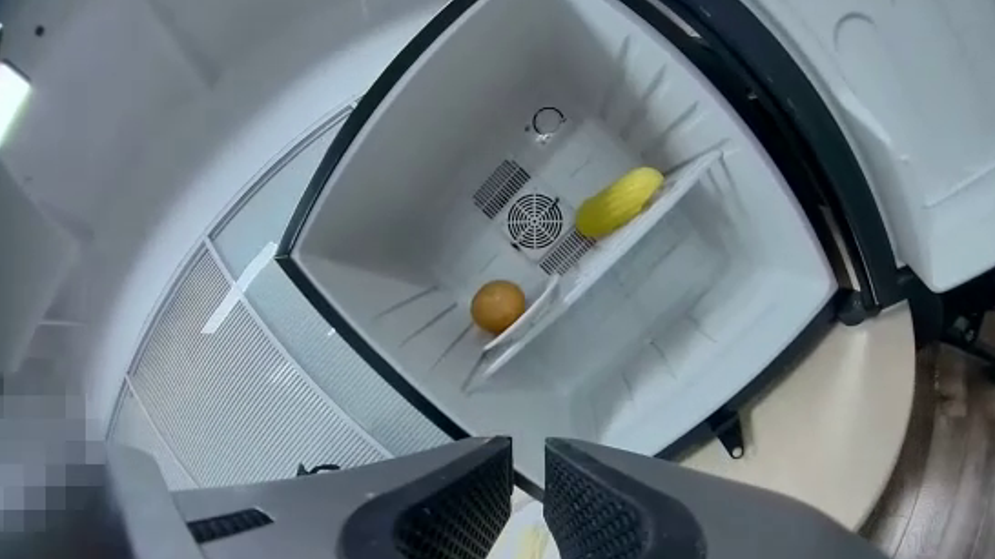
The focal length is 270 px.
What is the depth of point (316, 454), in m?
0.964
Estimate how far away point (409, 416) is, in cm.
108.9
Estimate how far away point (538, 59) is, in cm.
25.7
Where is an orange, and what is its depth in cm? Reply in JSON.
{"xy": [498, 304], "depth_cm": 30.9}
